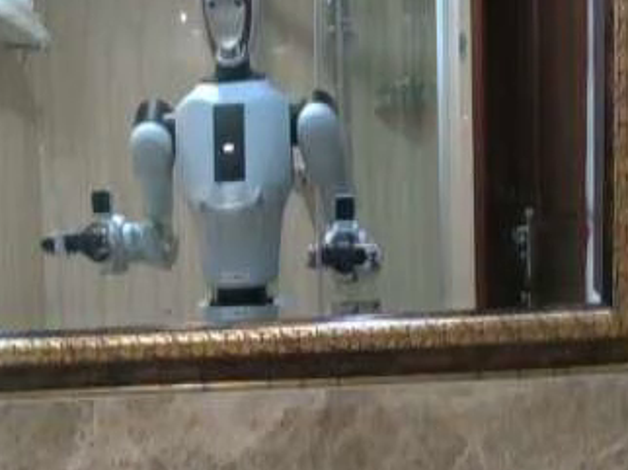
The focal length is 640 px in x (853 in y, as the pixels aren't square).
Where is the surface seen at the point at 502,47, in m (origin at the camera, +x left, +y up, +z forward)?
(-0.505, 0.375, 1.723)

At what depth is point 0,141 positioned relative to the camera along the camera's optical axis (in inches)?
107.69

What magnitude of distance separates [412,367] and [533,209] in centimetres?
113.0

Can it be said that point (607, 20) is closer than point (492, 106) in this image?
Yes

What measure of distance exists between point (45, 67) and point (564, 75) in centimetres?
244.6

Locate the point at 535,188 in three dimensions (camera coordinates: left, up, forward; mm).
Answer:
(-580, 90, 1665)

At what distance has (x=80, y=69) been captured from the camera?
303.4 cm

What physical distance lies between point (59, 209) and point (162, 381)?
8.015ft

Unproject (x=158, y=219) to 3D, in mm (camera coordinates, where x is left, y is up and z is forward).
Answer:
(388, 27, 1584)

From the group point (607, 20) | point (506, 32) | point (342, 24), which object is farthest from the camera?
point (342, 24)

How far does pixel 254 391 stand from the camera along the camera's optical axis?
692 millimetres

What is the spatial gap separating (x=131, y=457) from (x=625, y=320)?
55.0 centimetres

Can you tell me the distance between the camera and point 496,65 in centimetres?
172.7

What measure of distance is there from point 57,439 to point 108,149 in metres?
2.506

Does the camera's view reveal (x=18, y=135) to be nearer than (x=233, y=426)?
No

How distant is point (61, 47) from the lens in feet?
9.951

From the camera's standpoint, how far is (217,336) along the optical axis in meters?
0.676

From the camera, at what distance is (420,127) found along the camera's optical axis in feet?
8.432

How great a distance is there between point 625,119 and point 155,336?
52.4cm

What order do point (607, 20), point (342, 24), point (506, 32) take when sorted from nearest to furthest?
point (607, 20) < point (506, 32) < point (342, 24)

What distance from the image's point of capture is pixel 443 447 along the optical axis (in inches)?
26.90

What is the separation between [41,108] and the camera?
3.031m

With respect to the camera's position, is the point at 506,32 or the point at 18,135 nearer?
the point at 506,32
